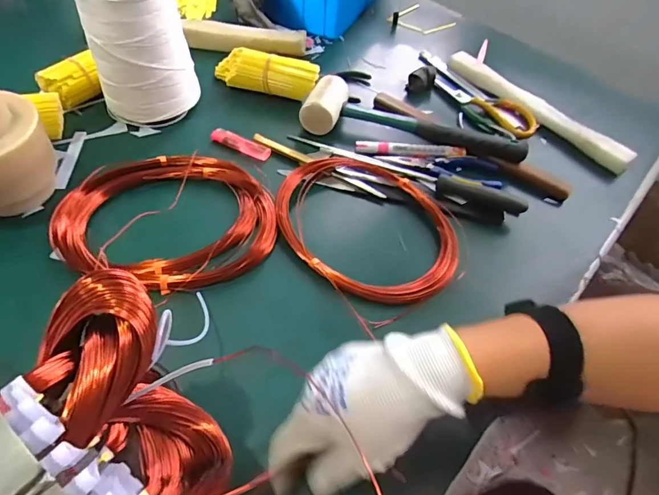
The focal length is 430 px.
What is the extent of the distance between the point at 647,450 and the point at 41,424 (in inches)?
52.46

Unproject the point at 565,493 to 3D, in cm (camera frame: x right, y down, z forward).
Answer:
(59.1, 61.4, 106.7)

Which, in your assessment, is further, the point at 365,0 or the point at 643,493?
the point at 643,493

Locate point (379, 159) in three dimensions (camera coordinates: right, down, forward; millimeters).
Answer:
(64, -110, 538)

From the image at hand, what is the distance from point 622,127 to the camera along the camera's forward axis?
28.91 inches

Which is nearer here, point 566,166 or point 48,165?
point 48,165

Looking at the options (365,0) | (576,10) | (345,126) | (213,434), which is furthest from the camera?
(576,10)

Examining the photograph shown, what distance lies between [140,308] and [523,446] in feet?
3.83

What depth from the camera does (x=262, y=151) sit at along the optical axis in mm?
531

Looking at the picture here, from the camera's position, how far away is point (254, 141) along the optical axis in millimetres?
544

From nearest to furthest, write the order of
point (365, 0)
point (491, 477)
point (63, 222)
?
point (63, 222)
point (365, 0)
point (491, 477)

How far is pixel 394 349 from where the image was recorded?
0.904 ft

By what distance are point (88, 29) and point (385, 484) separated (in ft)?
1.77

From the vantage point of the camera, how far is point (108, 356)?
22.2cm

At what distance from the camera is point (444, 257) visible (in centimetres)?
45.2

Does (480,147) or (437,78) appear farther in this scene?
(437,78)

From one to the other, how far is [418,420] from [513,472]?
1025 mm

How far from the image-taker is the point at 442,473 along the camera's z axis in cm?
33.4

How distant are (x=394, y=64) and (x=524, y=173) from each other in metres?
0.28

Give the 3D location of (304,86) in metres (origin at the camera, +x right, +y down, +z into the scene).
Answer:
(-0.035, -0.221, 0.585)

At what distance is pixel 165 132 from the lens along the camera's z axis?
1.840 ft

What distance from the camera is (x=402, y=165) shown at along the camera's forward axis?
53.5cm

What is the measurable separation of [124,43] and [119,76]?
4.5cm
